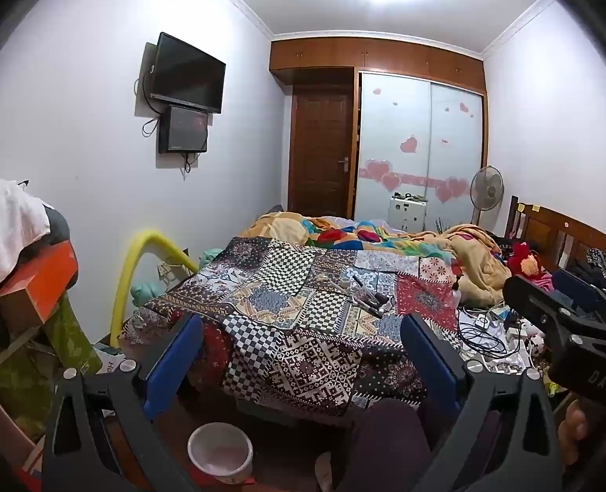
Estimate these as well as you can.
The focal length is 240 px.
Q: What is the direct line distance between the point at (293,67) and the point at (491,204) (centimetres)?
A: 252 cm.
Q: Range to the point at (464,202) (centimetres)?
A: 223 cm.
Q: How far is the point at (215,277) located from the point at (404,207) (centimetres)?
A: 186 cm.
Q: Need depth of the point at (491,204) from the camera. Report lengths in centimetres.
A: 169 cm.
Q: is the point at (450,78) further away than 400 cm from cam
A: No.
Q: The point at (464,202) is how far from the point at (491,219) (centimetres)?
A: 41 cm.
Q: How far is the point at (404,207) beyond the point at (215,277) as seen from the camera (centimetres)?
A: 130 cm.
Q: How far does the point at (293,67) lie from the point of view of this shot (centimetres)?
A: 220 cm.
